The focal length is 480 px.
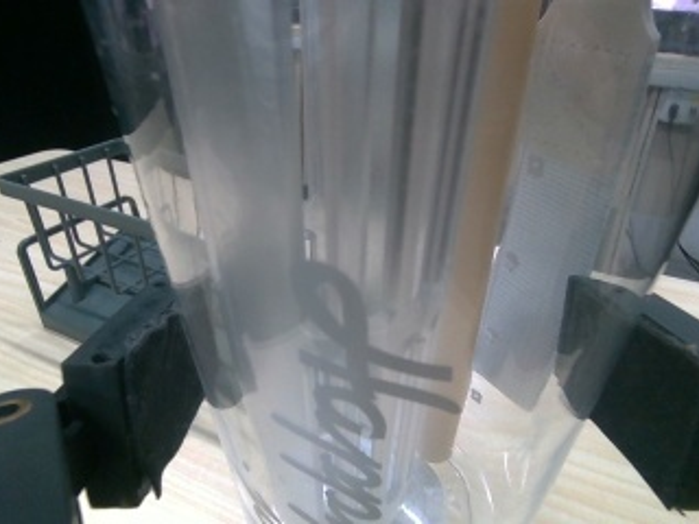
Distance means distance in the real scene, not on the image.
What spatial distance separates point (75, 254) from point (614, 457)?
32.5 cm

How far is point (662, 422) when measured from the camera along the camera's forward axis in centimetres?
7.2

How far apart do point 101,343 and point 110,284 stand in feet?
0.89

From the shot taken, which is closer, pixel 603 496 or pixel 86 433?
pixel 86 433

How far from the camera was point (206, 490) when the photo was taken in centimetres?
21.7

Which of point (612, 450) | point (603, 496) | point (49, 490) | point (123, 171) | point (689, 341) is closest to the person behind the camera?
point (49, 490)

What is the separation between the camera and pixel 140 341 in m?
0.07

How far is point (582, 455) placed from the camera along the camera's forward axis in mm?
239

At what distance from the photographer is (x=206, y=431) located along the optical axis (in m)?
0.24

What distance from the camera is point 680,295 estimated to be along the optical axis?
0.38 metres

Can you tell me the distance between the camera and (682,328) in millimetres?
72

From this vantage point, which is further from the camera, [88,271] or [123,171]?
[123,171]

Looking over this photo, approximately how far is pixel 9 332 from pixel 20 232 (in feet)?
0.51

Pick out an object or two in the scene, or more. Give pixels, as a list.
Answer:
- cup (372, 263)

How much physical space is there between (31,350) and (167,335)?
0.28 meters

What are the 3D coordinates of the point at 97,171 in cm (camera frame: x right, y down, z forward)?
(-29.7, -10.7, 54.9)

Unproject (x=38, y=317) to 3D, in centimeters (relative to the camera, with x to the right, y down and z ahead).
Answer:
(-21.4, 3.8, 31.9)

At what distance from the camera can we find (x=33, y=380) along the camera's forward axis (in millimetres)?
269
